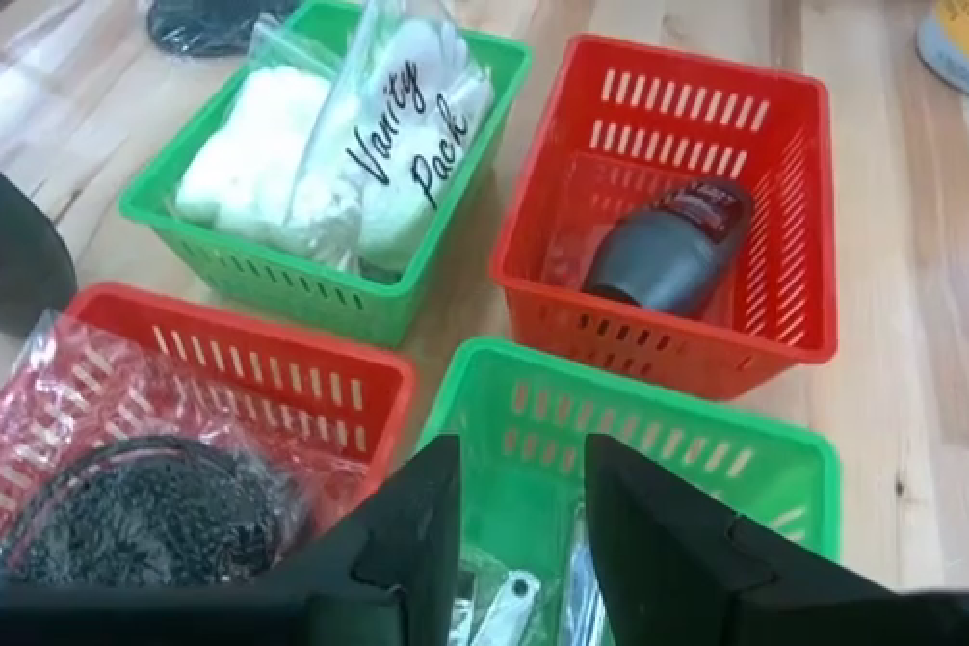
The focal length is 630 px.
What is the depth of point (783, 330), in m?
0.225
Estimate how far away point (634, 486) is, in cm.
8.4
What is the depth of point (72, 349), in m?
0.187
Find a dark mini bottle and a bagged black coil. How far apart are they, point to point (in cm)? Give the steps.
Dark mini bottle: pixel (667, 247), depth ≈ 23.2 cm
Bagged black coil: pixel (145, 510), depth ≈ 17.7 cm
Gap across the image ≈ 18.6 cm
Depth gap = 23.2 − 17.7 = 5.5 cm
Distance = √(gap across the image² + depth gap²) = √(18.6² + 5.5²) = 19.4 cm
